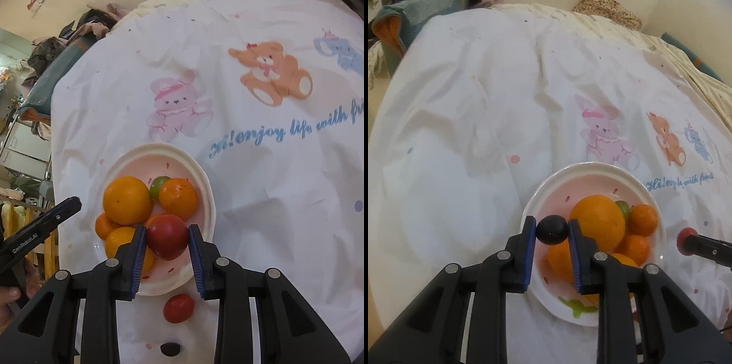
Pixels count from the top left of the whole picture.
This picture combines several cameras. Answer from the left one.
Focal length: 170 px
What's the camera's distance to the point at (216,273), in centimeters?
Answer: 7.2 centimeters
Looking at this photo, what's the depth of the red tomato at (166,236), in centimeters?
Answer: 10.8 centimeters
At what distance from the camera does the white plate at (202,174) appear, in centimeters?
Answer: 17.7 centimeters
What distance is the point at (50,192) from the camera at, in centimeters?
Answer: 145.5 centimeters
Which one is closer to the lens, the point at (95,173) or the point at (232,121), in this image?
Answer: the point at (232,121)
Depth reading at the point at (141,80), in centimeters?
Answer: 30.3 centimeters
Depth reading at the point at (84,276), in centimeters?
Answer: 6.3 centimeters
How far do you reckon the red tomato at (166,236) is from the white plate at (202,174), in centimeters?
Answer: 8.8 centimeters
